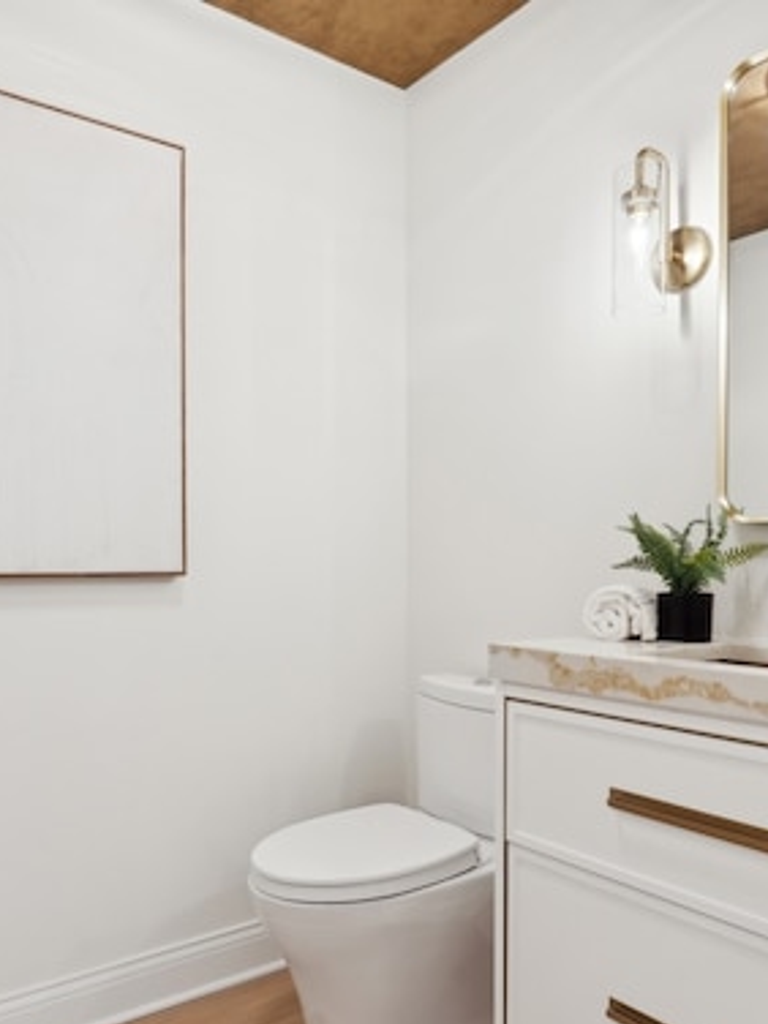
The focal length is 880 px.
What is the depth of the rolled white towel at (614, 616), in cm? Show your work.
Edge pixels: (581, 612), (655, 612)
Real span ≈ 14.7 cm
Apparent span = 655 − 581 = 74 px
Distance = focal length × real span / apparent span = 880 × 14.7 / 74 = 174.8 cm
